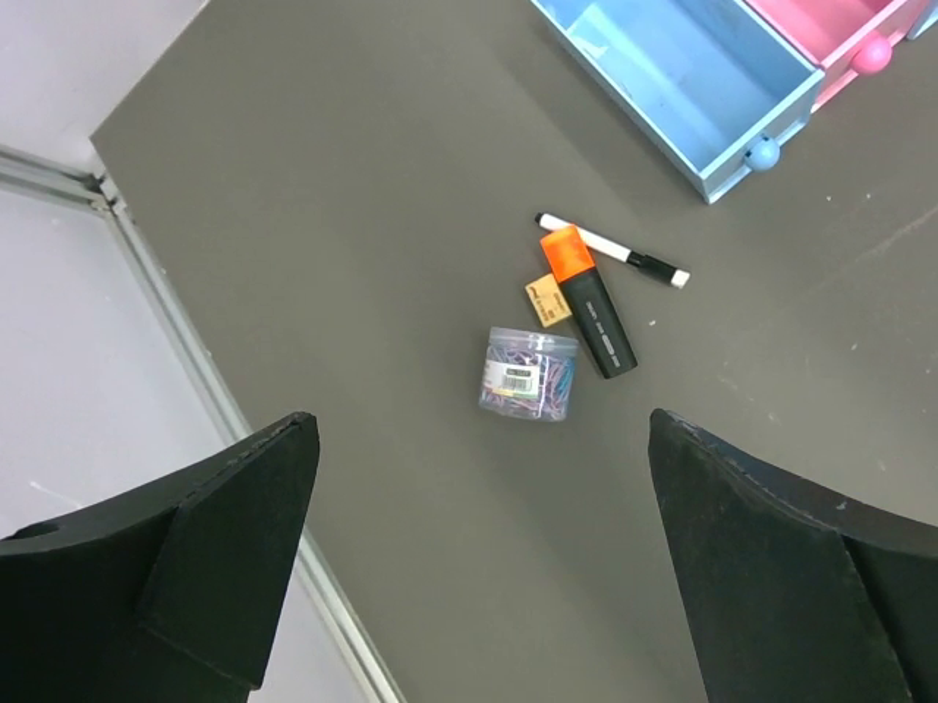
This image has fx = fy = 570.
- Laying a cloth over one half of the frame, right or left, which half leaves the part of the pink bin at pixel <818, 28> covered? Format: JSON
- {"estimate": "right"}
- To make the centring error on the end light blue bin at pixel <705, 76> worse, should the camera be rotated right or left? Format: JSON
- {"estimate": "left"}
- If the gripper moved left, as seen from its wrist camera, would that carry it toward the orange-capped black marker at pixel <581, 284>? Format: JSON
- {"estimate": "no"}
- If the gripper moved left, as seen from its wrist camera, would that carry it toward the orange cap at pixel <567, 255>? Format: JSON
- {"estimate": "no"}
